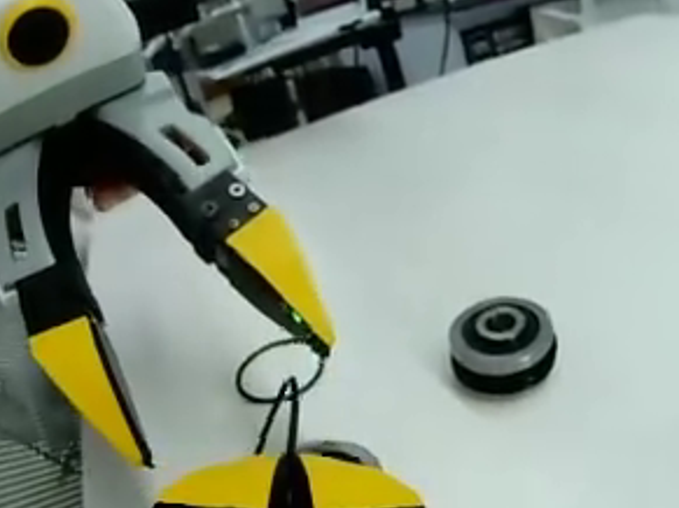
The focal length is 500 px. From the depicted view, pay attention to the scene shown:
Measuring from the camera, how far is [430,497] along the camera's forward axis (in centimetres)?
14.9

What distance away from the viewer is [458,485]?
0.493 ft

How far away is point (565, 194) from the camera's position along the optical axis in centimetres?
29.8

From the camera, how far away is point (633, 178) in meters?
0.290

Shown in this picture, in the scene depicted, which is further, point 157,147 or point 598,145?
point 598,145

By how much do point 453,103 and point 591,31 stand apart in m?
0.482

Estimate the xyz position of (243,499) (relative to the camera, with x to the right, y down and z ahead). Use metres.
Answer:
(-0.016, 0.045, 0.081)

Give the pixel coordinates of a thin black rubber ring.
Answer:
(281, 374)

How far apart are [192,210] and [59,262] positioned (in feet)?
0.153

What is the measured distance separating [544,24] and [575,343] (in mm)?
2059

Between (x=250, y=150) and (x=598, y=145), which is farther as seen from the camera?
(x=250, y=150)

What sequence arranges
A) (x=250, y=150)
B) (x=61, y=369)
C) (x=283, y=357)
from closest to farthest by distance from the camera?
(x=61, y=369) < (x=283, y=357) < (x=250, y=150)

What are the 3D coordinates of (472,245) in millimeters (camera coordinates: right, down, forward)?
(77, -4, 278)

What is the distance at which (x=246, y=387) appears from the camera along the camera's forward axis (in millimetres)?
222

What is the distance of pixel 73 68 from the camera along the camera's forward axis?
14.9cm

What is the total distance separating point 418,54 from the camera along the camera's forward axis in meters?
1.987

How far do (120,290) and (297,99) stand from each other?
2934 millimetres

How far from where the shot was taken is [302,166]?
1.581ft
